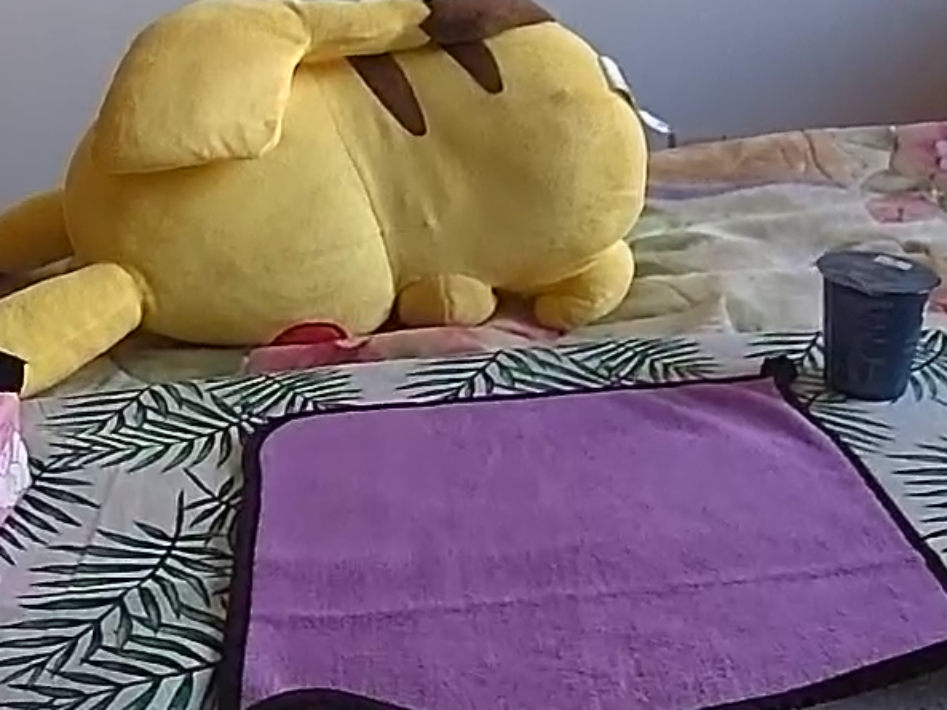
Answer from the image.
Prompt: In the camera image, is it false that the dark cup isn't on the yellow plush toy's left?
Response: No

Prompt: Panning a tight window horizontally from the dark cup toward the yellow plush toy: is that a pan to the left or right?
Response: Left

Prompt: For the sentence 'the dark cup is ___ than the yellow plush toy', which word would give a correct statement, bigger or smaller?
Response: Smaller

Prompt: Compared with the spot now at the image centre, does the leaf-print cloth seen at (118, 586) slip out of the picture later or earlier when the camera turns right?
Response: Earlier

